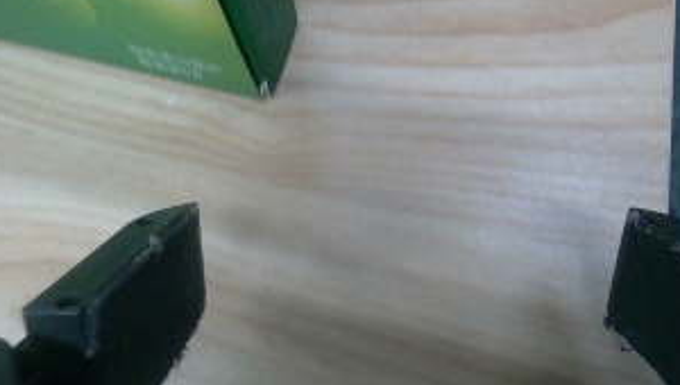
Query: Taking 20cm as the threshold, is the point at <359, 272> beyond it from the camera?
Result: No.
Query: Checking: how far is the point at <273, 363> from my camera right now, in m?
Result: Approximately 0.111m.
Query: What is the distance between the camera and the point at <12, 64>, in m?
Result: It's about 0.146m away.
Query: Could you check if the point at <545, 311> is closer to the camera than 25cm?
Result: Yes.
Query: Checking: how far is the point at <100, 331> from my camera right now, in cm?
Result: Roughly 6.3cm from the viewpoint.
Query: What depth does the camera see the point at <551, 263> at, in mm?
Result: The point at <551, 263> sits about 115mm away.
